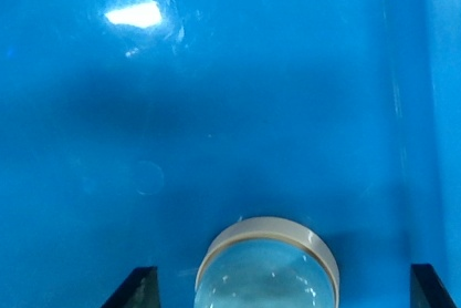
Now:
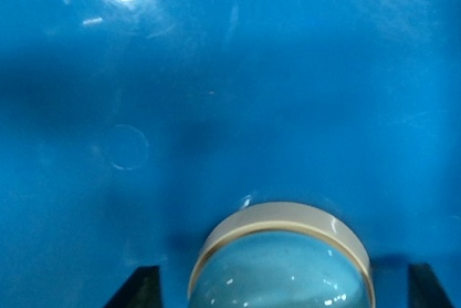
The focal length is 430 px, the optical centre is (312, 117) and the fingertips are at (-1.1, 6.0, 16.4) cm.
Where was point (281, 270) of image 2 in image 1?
[264, 268]
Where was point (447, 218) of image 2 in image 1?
[392, 229]
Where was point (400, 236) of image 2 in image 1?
[360, 246]
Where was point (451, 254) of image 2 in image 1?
[399, 259]
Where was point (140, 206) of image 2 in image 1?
[158, 222]
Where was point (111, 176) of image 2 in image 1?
[135, 198]
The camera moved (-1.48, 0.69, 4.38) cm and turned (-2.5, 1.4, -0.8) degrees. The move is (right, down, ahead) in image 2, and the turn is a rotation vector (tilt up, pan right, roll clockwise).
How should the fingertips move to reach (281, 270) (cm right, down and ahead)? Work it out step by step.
Same point in image 1: (264, 268)
Lens distortion: small
With the camera's turn undone = (264, 268) rotated by (2.5, -1.4, 0.8) degrees = (252, 247)
Shift in x = 252 - 281 = -29 px
Pixels from centre = 252 - 312 = -60 px
Depth = (focal length · move right - pixels from centre · move ahead) / shift = (430 · (-1.48) - (-60) · 4.38) / (-29) = (-636.4 - (-262.8)) / (-29) = -373.6 / (-29) = 12.9 cm
Right of the camera = (x - centre x) · depth / focal length = (281 - 312) · 12.9 / 430 = -0.9 cm
Down from the camera = (y - centre y) · depth / focal length = (270 - 117) · 12.9 / 430 = 4.6 cm
From the fingertips = (right, down, depth) - fingertips = (-0.9, 4.6, 12.9) - (-1.1, 6.0, 16.4) = (0.2, -1.4, -3.5) cm
Would closing now pinch that exact spot? maybe
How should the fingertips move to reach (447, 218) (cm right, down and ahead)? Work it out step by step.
Same point in image 1: (392, 229)
Lens distortion: small
With the camera's turn undone = (392, 229) rotated by (2.5, -1.4, 0.8) degrees = (379, 210)
Shift in x = 379 - 447 = -68 px
Pixels from centre = 379 - 312 = 67 px
Depth = (focal length · move right - pixels from centre · move ahead) / shift = (430 · (-1.48) - 67 · 4.38) / (-68) = (-636.4 - 293.46) / (-68) = -929.86 / (-68) = 13.7 cm
Right of the camera = (x - centre x) · depth / focal length = (447 - 312) · 13.7 / 430 = 4.3 cm
Down from the camera = (y - centre y) · depth / focal length = (218 - 117) · 13.7 / 430 = 3.2 cm
From the fingertips = (right, down, depth) - fingertips = (4.3, 3.2, 13.7) - (-1.1, 6.0, 16.4) = (5.4, -2.8, -2.7) cm
Would closing now pinch that exact spot? no
